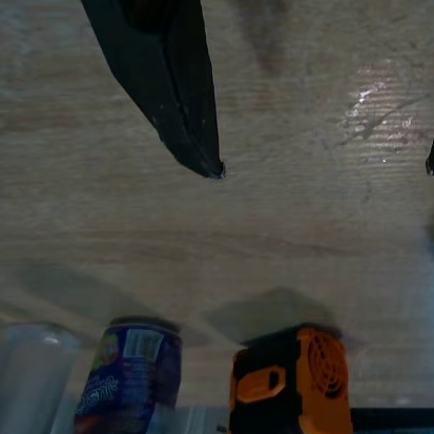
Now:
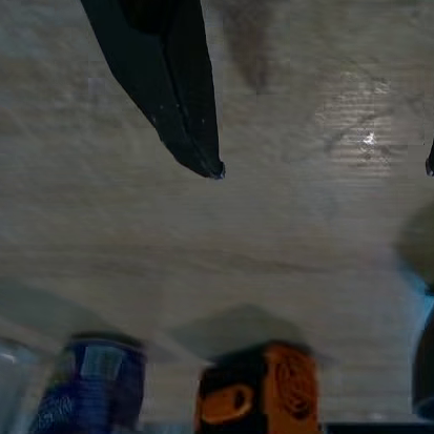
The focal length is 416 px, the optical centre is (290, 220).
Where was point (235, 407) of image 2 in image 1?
[270, 387]
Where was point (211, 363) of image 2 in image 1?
[245, 346]
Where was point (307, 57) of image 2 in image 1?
[350, 46]
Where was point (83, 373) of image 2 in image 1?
[125, 355]
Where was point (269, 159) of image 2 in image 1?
[310, 145]
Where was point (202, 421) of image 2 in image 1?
[237, 402]
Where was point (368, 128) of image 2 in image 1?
[407, 113]
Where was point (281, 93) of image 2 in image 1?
[324, 81]
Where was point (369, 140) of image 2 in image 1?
[407, 125]
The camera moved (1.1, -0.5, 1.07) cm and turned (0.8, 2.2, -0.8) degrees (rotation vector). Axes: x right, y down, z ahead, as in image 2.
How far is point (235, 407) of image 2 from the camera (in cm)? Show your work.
Match in image 1: (270, 387)
Lens distortion: small
Corrected for the turn = (270, 387) rotated by (-0.8, -2.2, 0.8) degrees = (251, 394)
Disparity in x = 251 - 235 = 16 px
Pixels from centre = 251 - 290 = -39 px
Depth = (focal length * move right - pixels from centre * move ahead) / disparity = (416 * 1.1 - (-39) * 1.07) / 16 = (457.6 - (-41.73)) / 16 = 499.33 / 16 = 31.2 cm
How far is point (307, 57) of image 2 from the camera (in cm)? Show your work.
Match in image 1: (350, 46)
Lens distortion: small
Corrected for the turn = (350, 46) rotated by (-0.8, -2.2, 0.8) degrees = (336, 54)
Disparity in x = 336 - 307 = 29 px
Pixels from centre = 336 - 290 = 46 px
Depth = (focal length * move right - pixels from centre * move ahead) / disparity = (416 * 1.1 - 46 * 1.07) / 29 = (457.6 - 49.22) / 29 = 408.38 / 29 = 14.1 cm
